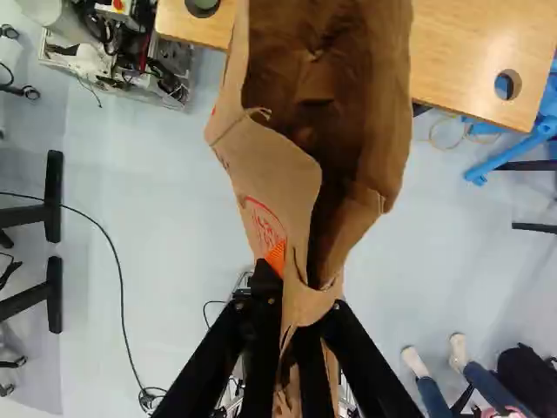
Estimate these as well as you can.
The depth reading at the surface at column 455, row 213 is 1.32 meters.
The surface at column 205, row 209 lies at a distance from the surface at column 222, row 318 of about 1.31 meters.
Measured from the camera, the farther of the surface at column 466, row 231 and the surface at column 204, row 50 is the surface at column 466, row 231.
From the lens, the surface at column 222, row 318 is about 0.12 meters away.
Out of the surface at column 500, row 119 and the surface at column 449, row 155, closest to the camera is the surface at column 500, row 119.
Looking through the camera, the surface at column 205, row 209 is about 1.33 meters away.
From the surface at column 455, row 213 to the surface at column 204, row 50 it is 1.81 meters.
